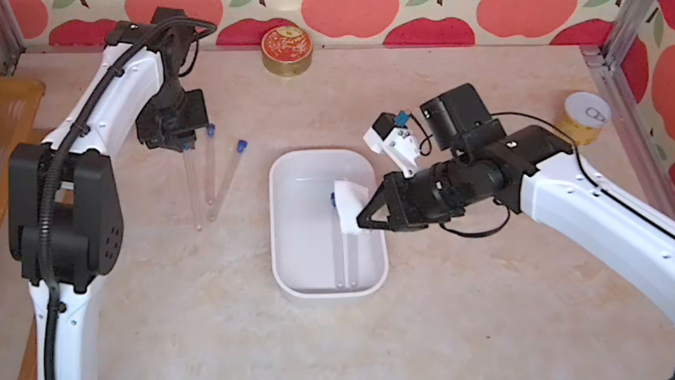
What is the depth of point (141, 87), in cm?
68.7
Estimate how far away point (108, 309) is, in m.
0.905
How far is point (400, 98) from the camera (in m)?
1.150
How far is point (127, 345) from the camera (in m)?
0.870
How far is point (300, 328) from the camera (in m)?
0.886
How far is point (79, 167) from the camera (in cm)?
56.6
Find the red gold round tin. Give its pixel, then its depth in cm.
(286, 50), 117.7 cm
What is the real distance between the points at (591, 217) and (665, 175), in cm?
69.8
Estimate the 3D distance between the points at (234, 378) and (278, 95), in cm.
50.5
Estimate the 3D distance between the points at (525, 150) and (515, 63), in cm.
64.7
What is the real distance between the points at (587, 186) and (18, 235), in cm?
52.1
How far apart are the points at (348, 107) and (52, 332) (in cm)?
67.6
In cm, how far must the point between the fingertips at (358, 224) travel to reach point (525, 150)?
26.7
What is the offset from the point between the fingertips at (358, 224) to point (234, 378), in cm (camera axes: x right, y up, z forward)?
-16.2, -21.3, 3.1
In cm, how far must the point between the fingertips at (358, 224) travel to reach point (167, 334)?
31.7
